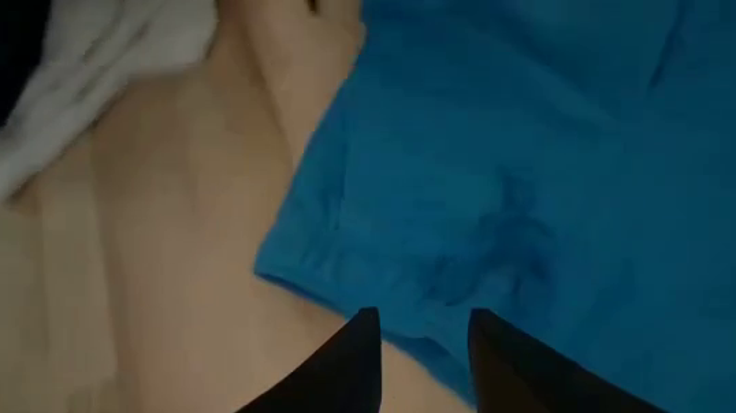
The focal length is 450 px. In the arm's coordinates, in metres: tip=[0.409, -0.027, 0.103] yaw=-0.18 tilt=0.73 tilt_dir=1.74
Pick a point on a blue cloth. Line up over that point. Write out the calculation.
Blue cloth: at (558, 177)
Where the gripper would land: (474, 359)
Gap right in the picture ≈ 0.047 m
Gap up in the picture ≈ 0.088 m
Picture right, in the arm's axes = (cos(yaw), sin(yaw)) = (cos(-0.18), sin(-0.18)) = (0.984, -0.179)
Picture up, in the arm's axes = (-sin(yaw), cos(yaw)) = (0.179, 0.984)
Move = gap right × picture right + gap up × picture up = 0.047 × (0.984, -0.179) + 0.088 × (0.179, 0.984) = (0.062, 0.078) m
Target = tip + move = (0.409, -0.027) + (0.062, 0.078) = (0.471, 0.051) m
Distance to move = √(0.062² + 0.078²) = 0.100 m
Lined up before moving (within 0.02 m)? 0.100 ≥ 0.02, so no
